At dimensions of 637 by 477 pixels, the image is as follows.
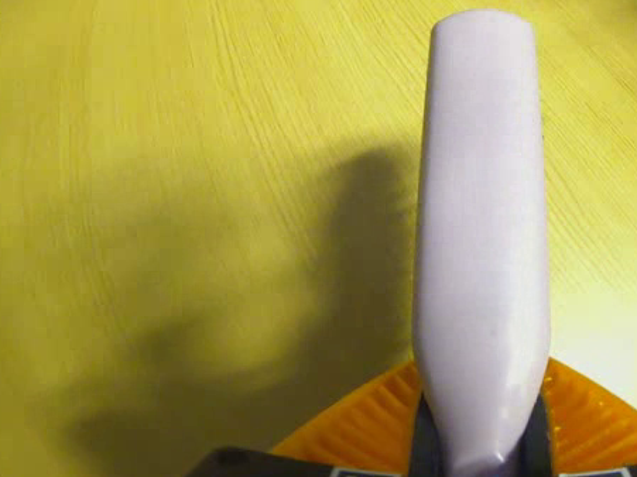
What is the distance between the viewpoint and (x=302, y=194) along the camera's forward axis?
256 millimetres

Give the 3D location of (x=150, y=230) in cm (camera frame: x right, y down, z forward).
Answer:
(-10.2, -0.1, 26.1)

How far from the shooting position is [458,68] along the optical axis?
0.419ft

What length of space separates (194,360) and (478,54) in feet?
0.71

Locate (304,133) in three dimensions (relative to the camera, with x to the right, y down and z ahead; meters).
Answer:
(-0.010, -0.071, 0.268)

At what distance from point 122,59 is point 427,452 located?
0.35 meters

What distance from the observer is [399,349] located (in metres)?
0.22

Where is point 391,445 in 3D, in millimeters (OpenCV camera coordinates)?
(13, 60, 104)

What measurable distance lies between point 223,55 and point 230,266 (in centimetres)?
16.8

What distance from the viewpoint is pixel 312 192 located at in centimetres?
25.6

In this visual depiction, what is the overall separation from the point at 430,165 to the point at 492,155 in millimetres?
18

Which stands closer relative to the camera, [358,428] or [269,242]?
[358,428]

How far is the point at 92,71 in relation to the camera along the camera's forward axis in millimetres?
309

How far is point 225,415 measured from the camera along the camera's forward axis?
0.22 m

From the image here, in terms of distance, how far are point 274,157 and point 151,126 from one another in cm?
9.5

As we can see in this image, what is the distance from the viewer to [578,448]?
0.283 feet

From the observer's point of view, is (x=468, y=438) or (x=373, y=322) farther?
(x=373, y=322)

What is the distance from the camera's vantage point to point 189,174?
0.27 metres

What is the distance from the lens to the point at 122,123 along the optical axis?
0.29 m
